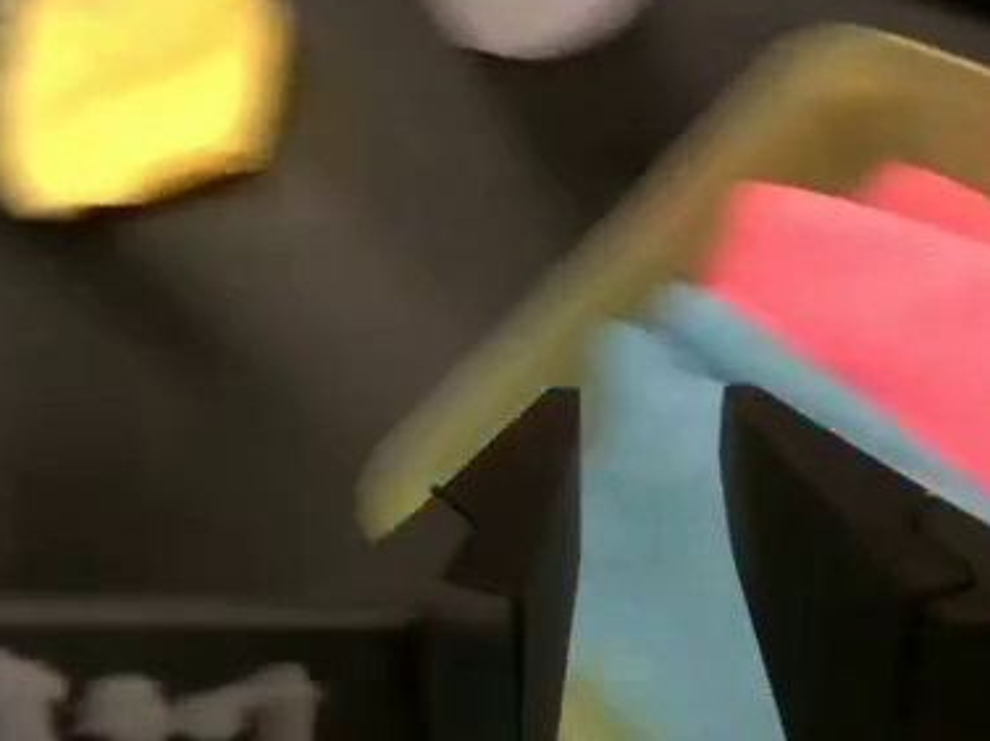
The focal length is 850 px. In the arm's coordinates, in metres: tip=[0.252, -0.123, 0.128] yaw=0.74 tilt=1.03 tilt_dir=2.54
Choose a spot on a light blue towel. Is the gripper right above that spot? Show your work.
Light blue towel: pixel (663, 650)
Spot straight below the gripper: (795, 654)
Offset right in the image ≈ -0.022 m
Offset up in the image ≈ -0.009 m
Image right, in the arm's axes = (cos(yaw), sin(yaw)) = (cos(0.74), sin(0.74)) = (0.738, 0.674)
Image up, in the arm's axes = (-sin(yaw), cos(yaw)) = (-0.674, 0.738)
Move = offset right * image right + offset up * image up = -0.022 * (0.738, 0.674) + (-0.009) * (-0.674, 0.738) = (-0.010, -0.021) m
Target = tip + move = (0.252, -0.123) + (-0.010, -0.021) = (0.242, -0.144) m
Distance to move = sqrt((-0.010)^2 + (-0.021)^2) = 0.023 m
Lined up (within 0.02 m)? 0.023 >= 0.02, so no
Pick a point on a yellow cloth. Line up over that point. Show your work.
Yellow cloth: pixel (132, 59)
Spot straight below the gripper: (795, 654)
Offset right in the image ≈ -0.303 m
Offset up in the image ≈ 0.313 m
Image right, in the arm's axes = (cos(yaw), sin(yaw)) = (cos(0.74), sin(0.74)) = (0.738, 0.674)
Image up, in the arm's axes = (-sin(yaw), cos(yaw)) = (-0.674, 0.738)
Move = offset right * image right + offset up * image up = -0.303 * (0.738, 0.674) + 0.313 * (-0.674, 0.738) = (-0.435, 0.027) m
Target = tip + move = (0.252, -0.123) + (-0.435, 0.027) = (-0.183, -0.096) m
Distance to move = sqrt((-0.435)^2 + 0.027^2) = 0.436 m
Lined up to begin with (within 0.02 m)? 0.436 >= 0.02, so no
